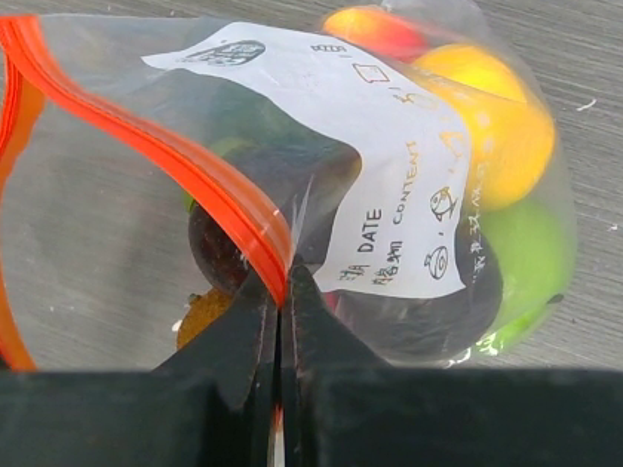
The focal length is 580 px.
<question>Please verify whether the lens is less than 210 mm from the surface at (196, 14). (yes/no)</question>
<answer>no</answer>
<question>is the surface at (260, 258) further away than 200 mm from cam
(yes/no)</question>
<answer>no</answer>
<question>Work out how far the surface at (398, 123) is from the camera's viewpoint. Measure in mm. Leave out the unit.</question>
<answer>185</answer>
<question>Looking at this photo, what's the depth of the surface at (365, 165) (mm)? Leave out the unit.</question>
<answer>175</answer>
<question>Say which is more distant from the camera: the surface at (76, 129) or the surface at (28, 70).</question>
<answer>surface at (76, 129)</answer>
